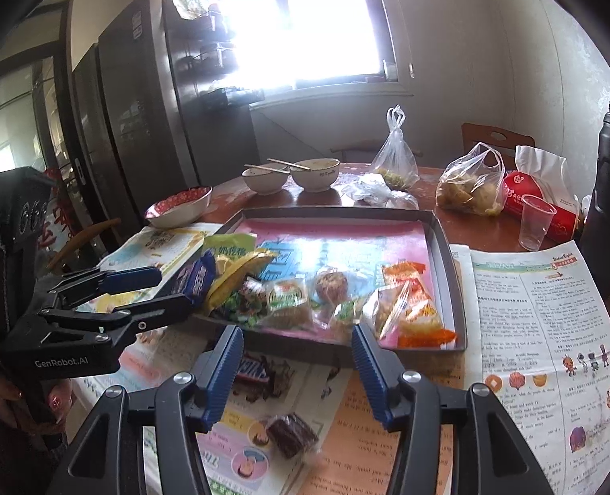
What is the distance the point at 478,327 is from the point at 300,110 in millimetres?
1371

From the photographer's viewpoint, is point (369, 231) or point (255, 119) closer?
point (369, 231)

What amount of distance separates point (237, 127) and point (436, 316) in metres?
1.324

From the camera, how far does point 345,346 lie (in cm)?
16.2

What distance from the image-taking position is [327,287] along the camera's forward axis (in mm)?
215

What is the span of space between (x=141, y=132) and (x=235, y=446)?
117.2cm

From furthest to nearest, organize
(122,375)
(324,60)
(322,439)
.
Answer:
(324,60) > (122,375) > (322,439)

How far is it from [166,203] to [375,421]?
62.7 cm

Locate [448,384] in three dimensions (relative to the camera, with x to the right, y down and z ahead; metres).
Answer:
(0.117, 0.107, 0.151)

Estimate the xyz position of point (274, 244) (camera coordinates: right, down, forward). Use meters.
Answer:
(-0.043, -0.005, 0.348)

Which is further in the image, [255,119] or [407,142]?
[255,119]

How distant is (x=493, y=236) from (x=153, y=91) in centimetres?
114.9

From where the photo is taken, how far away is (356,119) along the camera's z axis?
1.192 metres

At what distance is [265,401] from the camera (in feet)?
0.546

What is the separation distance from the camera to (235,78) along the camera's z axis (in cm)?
102.8

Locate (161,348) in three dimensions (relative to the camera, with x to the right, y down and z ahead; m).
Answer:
(-0.156, 0.107, 0.219)

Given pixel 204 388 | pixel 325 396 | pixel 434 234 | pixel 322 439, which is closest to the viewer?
pixel 204 388

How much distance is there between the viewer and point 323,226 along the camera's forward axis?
1.202 ft

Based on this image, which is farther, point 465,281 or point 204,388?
point 465,281

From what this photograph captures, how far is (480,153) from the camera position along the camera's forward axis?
0.380m

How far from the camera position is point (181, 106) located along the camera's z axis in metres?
0.801

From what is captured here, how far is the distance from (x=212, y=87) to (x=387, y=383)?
3.970 feet

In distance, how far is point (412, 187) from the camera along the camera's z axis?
0.513m
